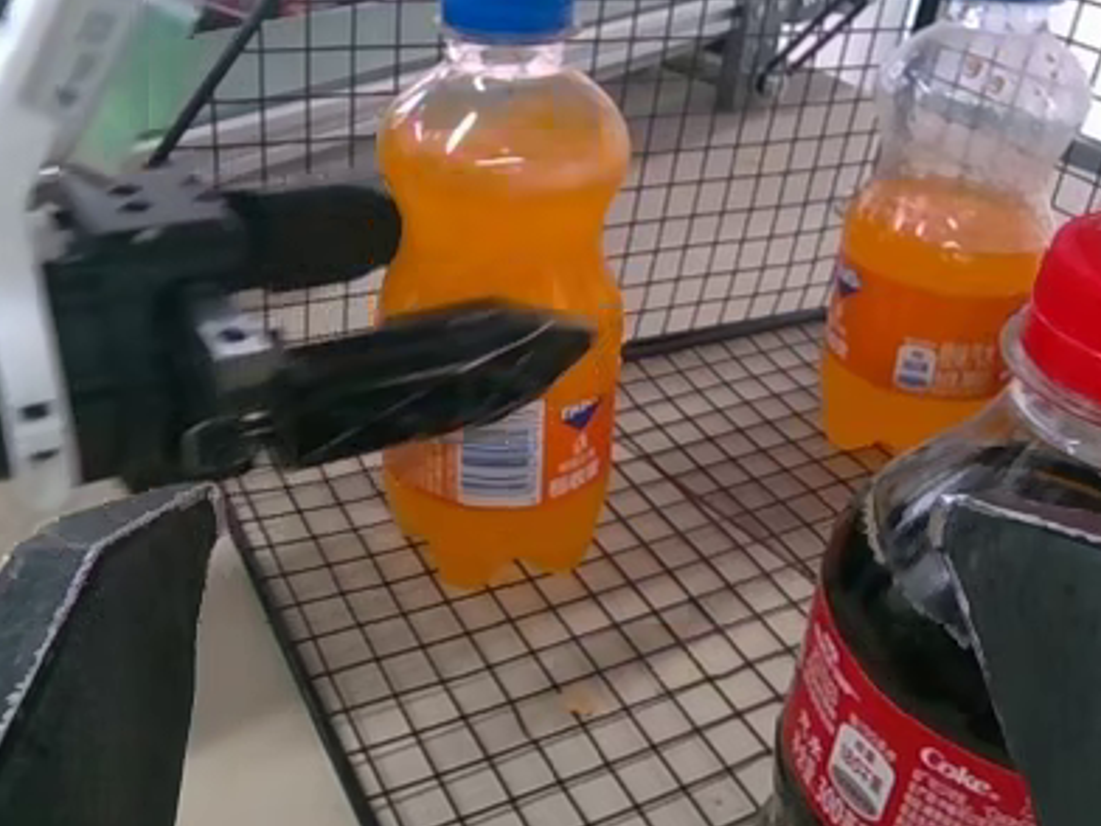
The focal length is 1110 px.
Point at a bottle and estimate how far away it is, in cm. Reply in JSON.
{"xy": [978, 96], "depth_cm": 30.4}
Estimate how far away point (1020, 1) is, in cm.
30.3
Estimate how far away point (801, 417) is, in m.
0.39
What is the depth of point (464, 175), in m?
0.25
